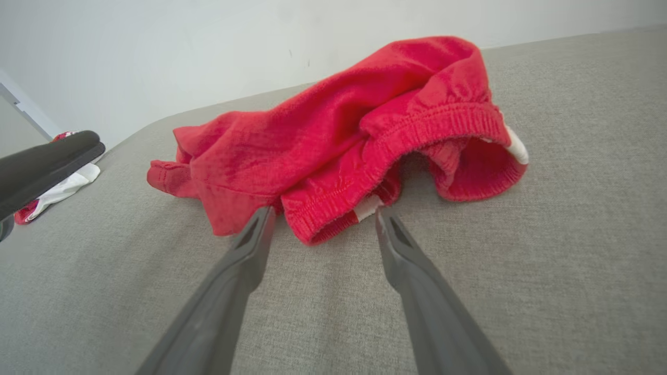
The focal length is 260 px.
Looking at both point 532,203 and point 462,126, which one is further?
point 532,203

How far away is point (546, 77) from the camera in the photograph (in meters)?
0.215

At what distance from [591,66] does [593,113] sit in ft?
0.266

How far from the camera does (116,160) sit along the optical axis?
44.4 cm

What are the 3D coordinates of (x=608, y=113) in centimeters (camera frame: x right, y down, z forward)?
(18.6, -6.3, 16.2)

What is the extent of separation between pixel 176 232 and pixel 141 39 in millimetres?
634

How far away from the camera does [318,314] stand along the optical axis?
0.137 m

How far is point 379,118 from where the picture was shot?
12.6 cm

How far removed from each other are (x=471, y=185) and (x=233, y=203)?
0.476 ft

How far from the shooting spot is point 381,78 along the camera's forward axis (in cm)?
13.4

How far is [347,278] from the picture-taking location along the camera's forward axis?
0.144 meters

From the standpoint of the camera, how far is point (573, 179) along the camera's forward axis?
0.139 metres

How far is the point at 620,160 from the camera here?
13.7 cm

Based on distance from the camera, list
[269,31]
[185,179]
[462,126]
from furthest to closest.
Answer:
1. [269,31]
2. [185,179]
3. [462,126]

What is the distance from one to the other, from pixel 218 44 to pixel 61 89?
619mm

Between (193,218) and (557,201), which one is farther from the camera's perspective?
(193,218)

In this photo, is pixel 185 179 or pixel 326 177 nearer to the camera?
pixel 326 177

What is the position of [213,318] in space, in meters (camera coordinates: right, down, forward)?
(-0.030, 0.028, 0.064)

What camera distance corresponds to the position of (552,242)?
12.1cm

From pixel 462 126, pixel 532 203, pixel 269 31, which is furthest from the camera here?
pixel 269 31

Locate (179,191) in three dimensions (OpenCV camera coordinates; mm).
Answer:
(-133, -13, 220)

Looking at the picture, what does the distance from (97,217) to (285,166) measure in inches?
12.22

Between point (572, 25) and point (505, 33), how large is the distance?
0.092 metres
